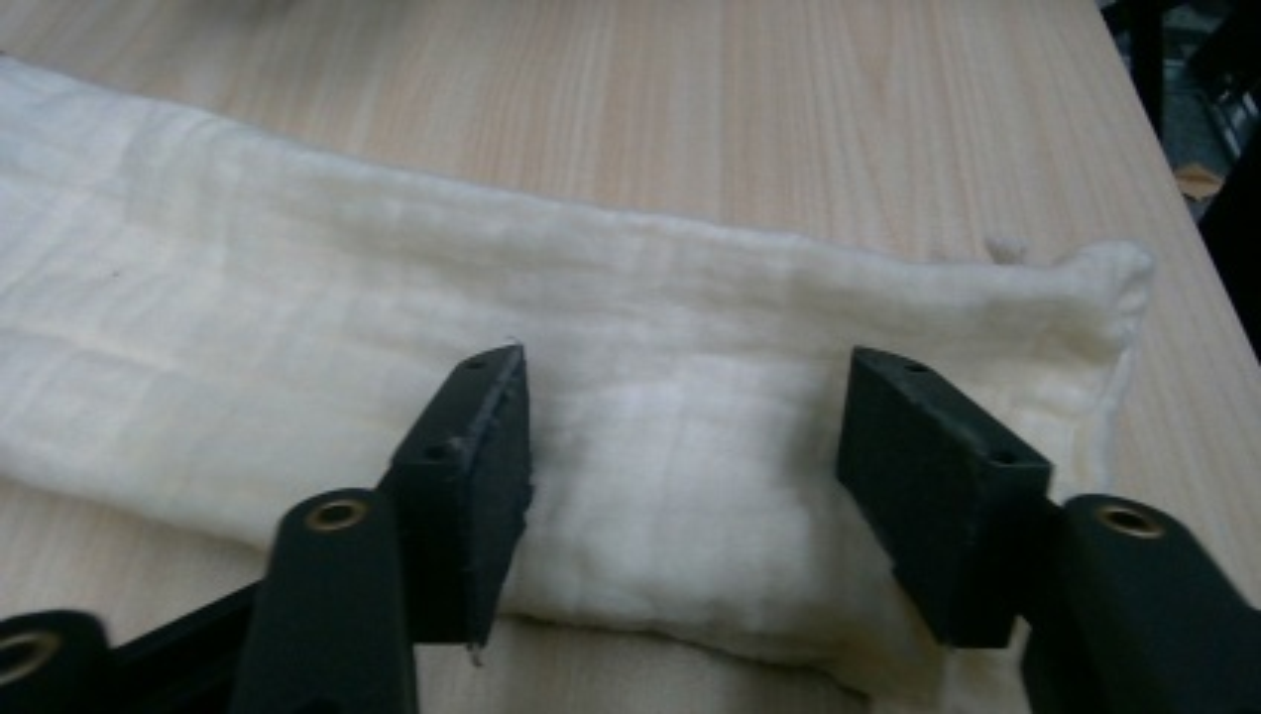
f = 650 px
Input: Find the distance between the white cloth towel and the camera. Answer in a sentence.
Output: It's roughly 11.6 cm from the lens.
